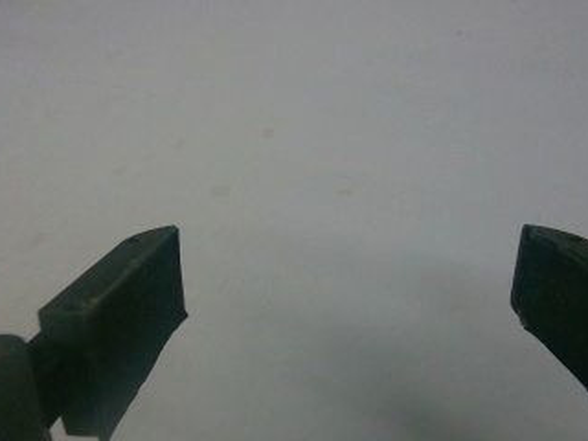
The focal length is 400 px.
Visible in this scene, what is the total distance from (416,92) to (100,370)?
0.213m

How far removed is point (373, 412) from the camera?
134mm

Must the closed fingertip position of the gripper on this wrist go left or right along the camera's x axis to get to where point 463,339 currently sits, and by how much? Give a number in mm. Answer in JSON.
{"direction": "right", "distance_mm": 49}

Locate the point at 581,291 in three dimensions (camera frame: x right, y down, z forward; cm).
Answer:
(5.7, 1.4, 7.7)

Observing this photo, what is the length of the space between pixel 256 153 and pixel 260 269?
0.232ft

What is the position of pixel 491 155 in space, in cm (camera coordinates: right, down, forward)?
(9.6, -3.2, 19.0)

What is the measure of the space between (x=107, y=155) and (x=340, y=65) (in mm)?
151

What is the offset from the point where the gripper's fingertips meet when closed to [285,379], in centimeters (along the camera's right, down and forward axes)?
(-1.6, 5.1, 3.2)

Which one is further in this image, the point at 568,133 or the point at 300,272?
the point at 568,133

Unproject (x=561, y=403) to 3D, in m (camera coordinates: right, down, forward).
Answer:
(0.087, 0.060, 0.126)

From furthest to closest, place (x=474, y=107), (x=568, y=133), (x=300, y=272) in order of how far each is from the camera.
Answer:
(x=474, y=107) → (x=568, y=133) → (x=300, y=272)

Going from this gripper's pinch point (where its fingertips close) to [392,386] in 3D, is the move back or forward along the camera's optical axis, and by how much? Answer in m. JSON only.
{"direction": "forward", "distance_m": 0.025}

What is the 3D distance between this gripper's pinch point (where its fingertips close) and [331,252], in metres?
0.061

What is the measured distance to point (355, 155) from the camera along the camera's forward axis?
0.667ft

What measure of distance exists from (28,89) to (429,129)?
0.282 meters

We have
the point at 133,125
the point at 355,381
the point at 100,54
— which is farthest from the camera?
the point at 100,54

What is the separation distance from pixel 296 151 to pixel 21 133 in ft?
0.603

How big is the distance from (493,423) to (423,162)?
0.116 meters

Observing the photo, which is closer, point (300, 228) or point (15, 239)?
point (300, 228)

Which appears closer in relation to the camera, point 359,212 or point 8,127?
point 359,212

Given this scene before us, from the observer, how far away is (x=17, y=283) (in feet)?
0.606

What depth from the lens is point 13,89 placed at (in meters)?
0.300

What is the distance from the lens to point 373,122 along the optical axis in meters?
0.216

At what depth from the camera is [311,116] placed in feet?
0.739

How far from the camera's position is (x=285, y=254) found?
0.175 meters

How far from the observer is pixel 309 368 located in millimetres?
145

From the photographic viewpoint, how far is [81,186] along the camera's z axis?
21.9 centimetres
